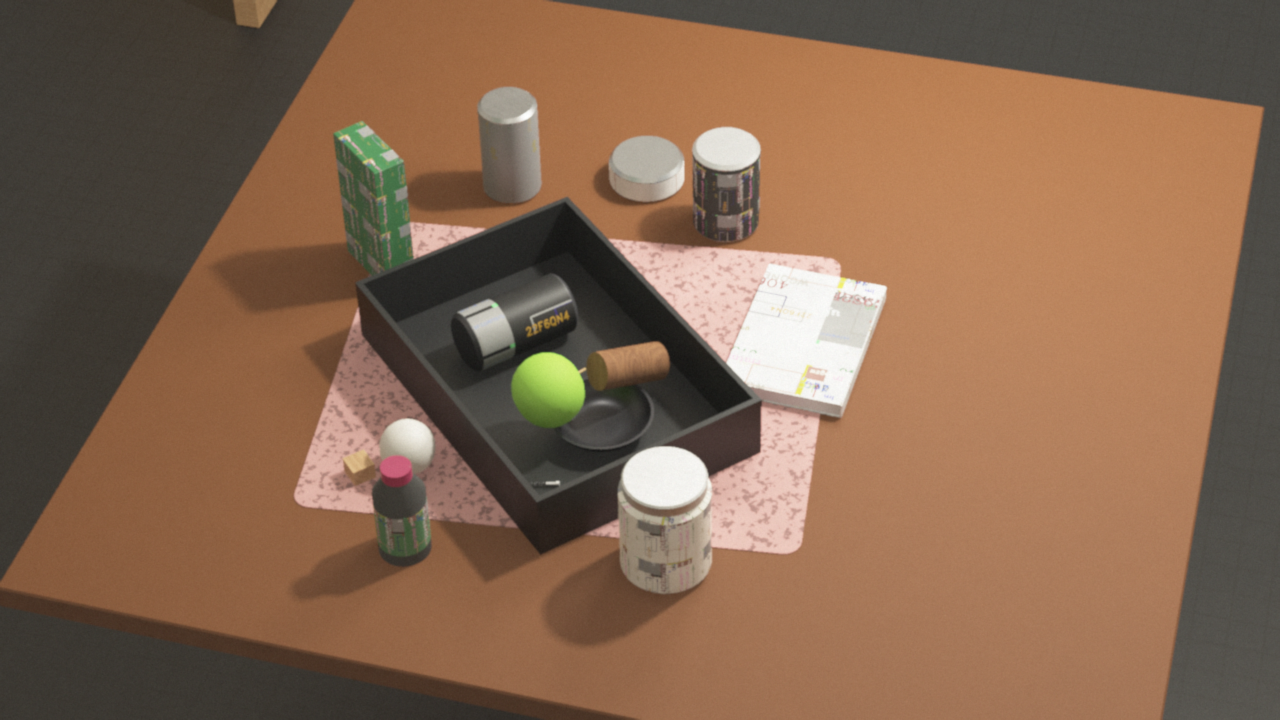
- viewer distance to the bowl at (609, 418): 2.7 m.
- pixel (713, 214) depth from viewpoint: 2.9 m.
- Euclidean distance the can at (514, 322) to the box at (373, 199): 0.2 m.
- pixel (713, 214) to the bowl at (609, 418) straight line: 0.3 m.
